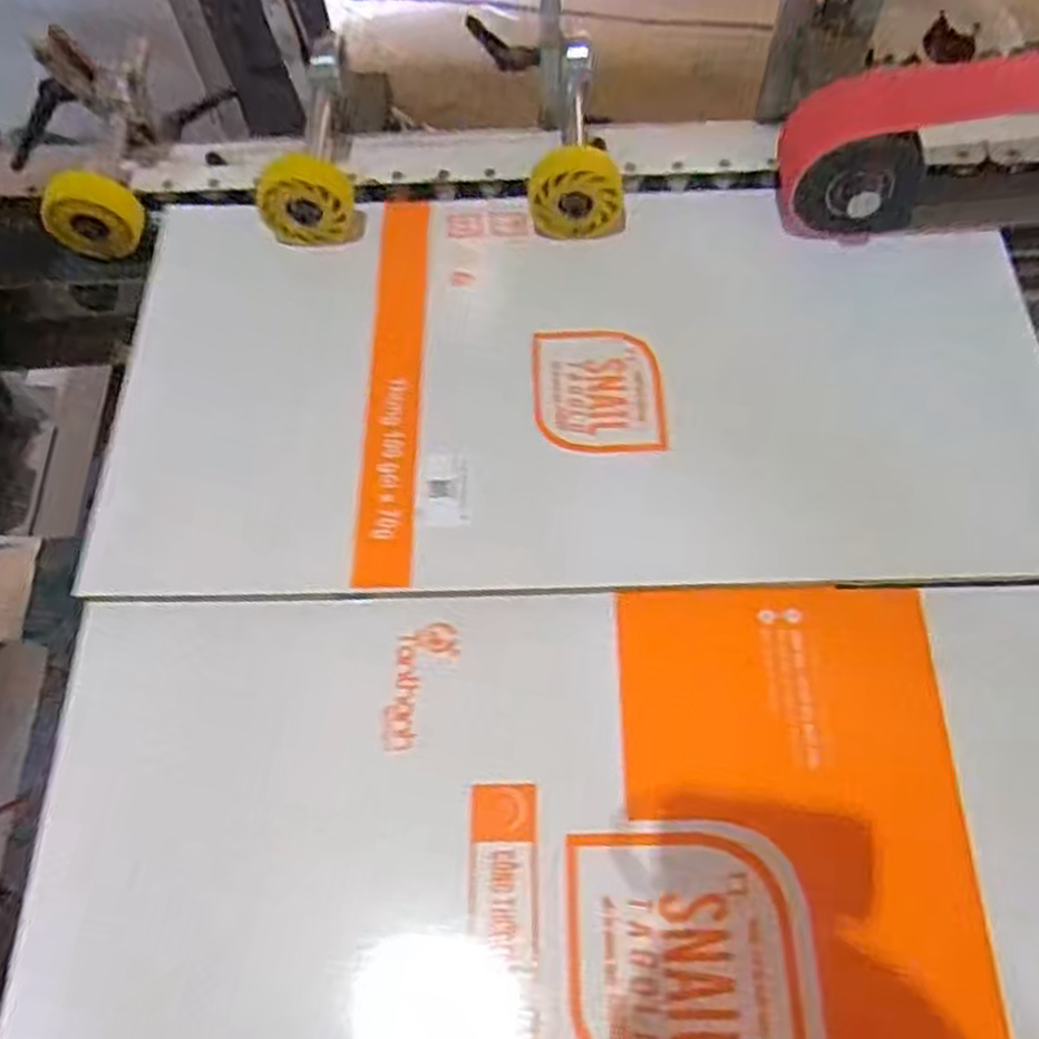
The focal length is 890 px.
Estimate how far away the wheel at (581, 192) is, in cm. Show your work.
Edges: (528, 193), (624, 194)
Physical size ~ 7.9 cm
Size in pixels = sqrt((624 - 528)**2 + (194 - 193)**2) = 96 px
Distance = focal length * physical size / size in pixels = 890 * 7.9 / 96 = 73.2 cm
